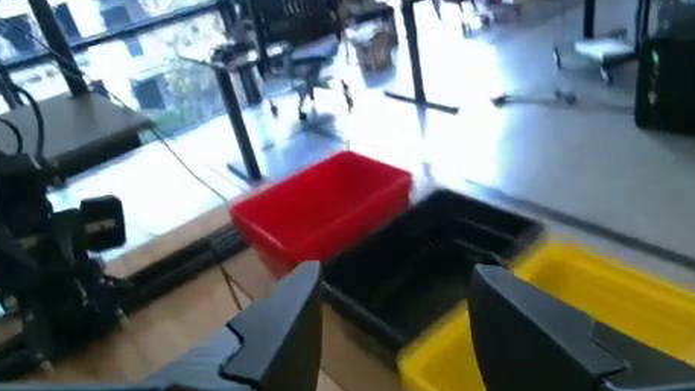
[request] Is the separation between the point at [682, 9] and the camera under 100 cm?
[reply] no
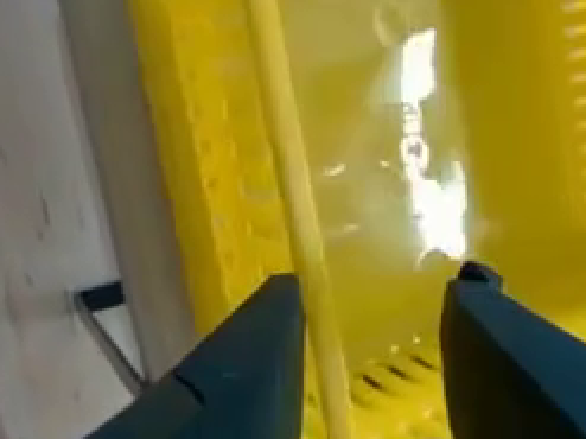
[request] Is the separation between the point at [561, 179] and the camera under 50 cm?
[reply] yes
